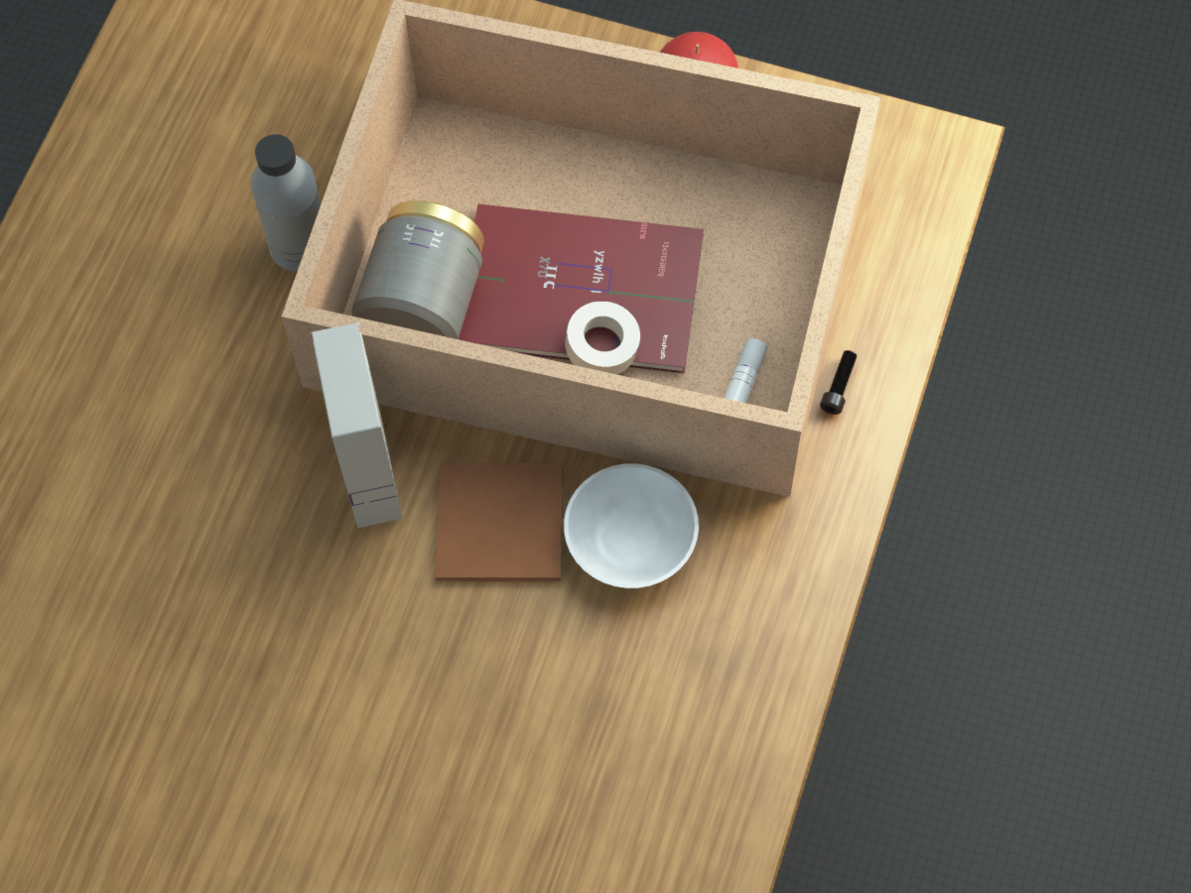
Let me check the distance from the box @ column 356, row 424 to the tile @ column 499, row 522.
A: 1.0 ft B: 0.6 ft C: 0.4 ft D: 1.5 ft
B
Let me check the distance from the bottle @ column 284, row 199 to the book @ column 578, row 273.
A: 3.3 ft B: 6.6 ft C: 0.8 ft D: 1.6 ft
C
Let me check the distance from pixel column 936, row 392 to pixel column 589, row 233.
A: 5.2 ft B: 2.7 ft C: 0.7 ft D: 1.4 ft
B
Let me check the distance from pixel column 840, row 23 to pixel column 5, row 800.
A: 9.1 ft B: 5.1 ft C: 16.5 ft
B
Let me check the distance from pixel column 86, row 561 to pixel column 458, row 178.
A: 2.1 ft B: 1.5 ft C: 1.0 ft D: 0.7 ft
B
